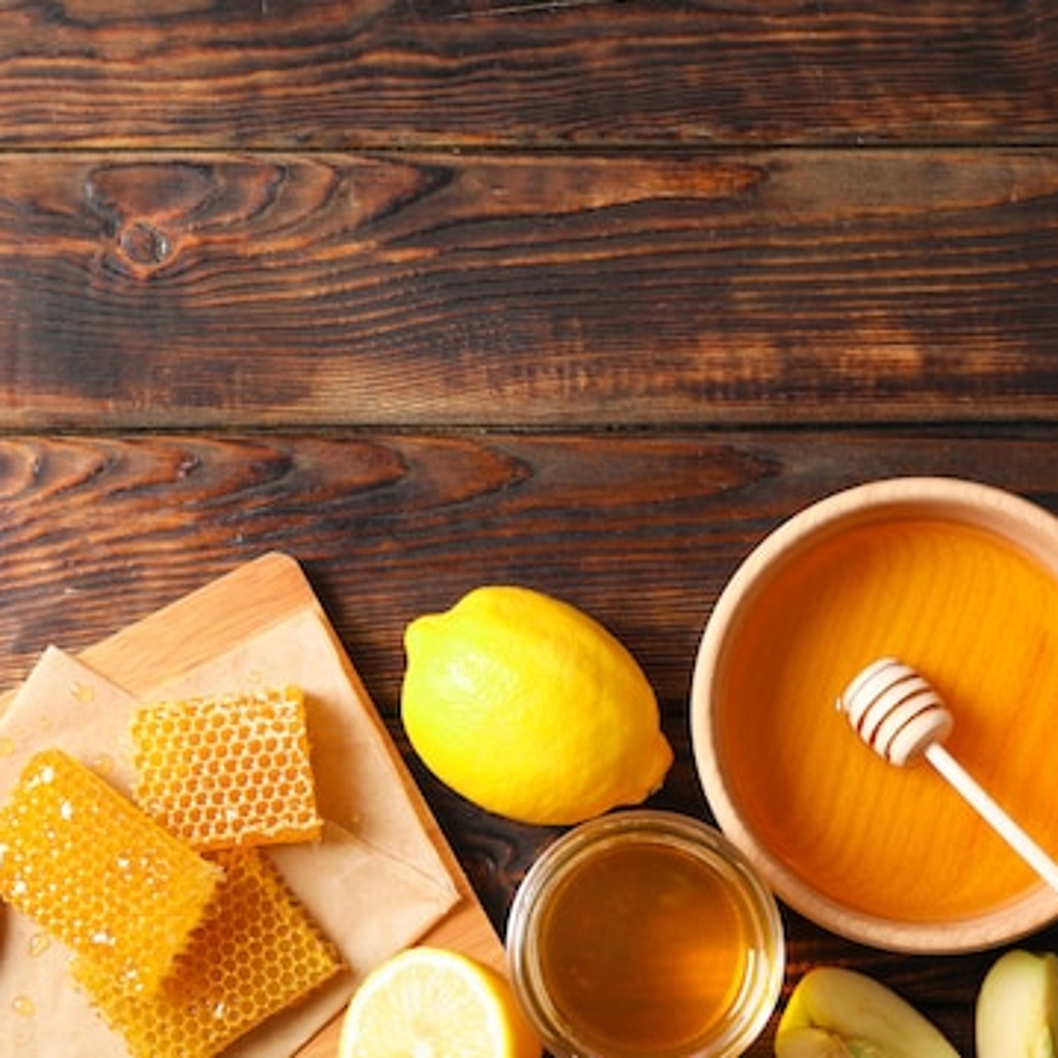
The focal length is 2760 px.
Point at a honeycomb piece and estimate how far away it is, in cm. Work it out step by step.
Pixel: (95, 870)
Endpoints: (10, 797), (184, 944)
Span in pixels = √((184 - 10)² + (944 - 797)²) = 228 px
Physical span ≈ 7.0 cm
Depth = focal length × physical span / span in pixels = 2760 × 7.0 / 228 = 84.7 cm
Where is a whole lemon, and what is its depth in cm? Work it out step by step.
Pixel: (531, 708)
Endpoints: (405, 635), (661, 782)
Span in pixels = √((661 - 405)² + (782 - 635)²) = 295 px
Physical span ≈ 8.9 cm
Depth = focal length × physical span / span in pixels = 2760 × 8.9 / 295 = 83.3 cm
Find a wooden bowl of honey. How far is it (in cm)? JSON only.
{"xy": [991, 673], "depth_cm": 85.5}
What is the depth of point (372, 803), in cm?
87.6
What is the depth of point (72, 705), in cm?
87.7
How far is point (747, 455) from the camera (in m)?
0.894
